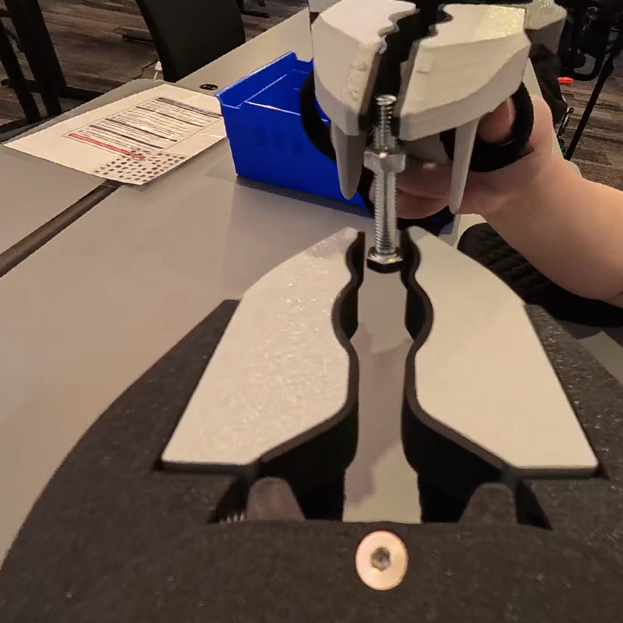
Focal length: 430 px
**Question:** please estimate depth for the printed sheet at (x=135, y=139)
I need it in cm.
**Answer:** 60.1 cm

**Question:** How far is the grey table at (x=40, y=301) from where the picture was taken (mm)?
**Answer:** 401 mm

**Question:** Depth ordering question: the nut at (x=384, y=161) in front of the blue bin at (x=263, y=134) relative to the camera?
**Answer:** yes

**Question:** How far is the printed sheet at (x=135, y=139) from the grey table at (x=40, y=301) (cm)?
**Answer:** 29.8 cm

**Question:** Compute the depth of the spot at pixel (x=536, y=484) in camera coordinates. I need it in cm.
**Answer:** 6.1 cm

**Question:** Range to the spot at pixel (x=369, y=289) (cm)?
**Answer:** 41.5 cm

